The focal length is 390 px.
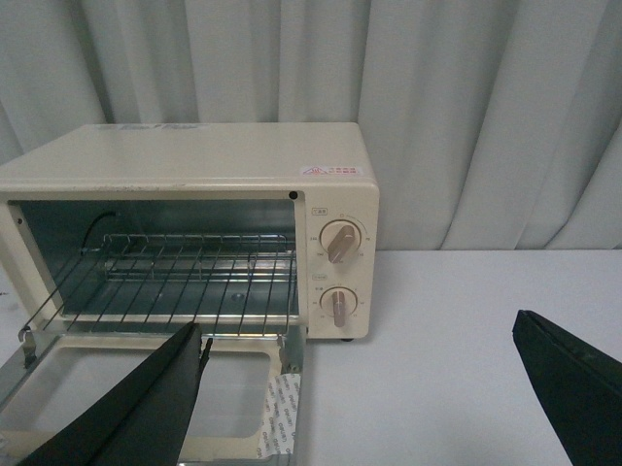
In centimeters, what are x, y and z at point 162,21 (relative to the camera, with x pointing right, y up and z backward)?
(-16.6, 24.2, -42.8)

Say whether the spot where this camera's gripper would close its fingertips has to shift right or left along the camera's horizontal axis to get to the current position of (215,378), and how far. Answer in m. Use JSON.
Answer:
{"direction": "left", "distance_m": 0.107}

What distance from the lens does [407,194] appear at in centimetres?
54.0

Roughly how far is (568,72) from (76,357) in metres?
0.62

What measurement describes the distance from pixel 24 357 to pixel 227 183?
0.30m

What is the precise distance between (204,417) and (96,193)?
225 millimetres

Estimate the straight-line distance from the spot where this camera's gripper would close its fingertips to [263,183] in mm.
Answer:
236

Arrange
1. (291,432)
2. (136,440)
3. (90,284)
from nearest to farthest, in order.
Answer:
1. (136,440)
2. (291,432)
3. (90,284)

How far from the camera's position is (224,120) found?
1.574 ft

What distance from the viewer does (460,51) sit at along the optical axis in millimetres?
442

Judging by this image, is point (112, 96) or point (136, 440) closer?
point (136, 440)

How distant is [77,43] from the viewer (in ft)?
1.45

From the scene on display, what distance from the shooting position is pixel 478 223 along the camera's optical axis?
560mm

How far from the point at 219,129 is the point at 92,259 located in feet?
0.70

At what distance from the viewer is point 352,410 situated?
36.7 centimetres

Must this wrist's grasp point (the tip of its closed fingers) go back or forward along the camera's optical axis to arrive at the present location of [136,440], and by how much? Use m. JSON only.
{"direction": "back", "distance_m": 0.031}

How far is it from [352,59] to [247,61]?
0.396 ft

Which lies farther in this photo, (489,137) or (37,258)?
(489,137)

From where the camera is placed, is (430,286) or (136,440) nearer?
(136,440)

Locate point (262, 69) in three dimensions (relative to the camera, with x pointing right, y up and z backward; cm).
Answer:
(-5.7, 19.8, -45.3)

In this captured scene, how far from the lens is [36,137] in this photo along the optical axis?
0.49 metres

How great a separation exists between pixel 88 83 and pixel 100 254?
20.9 centimetres

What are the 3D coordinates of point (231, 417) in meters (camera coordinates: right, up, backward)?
(-0.074, -0.168, -0.359)

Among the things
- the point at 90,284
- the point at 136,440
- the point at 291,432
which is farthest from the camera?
the point at 90,284

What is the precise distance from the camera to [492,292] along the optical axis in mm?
515

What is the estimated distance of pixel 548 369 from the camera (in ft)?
0.28

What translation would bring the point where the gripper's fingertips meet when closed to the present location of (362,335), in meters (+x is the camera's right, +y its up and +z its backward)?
(0.046, -0.080, -0.307)
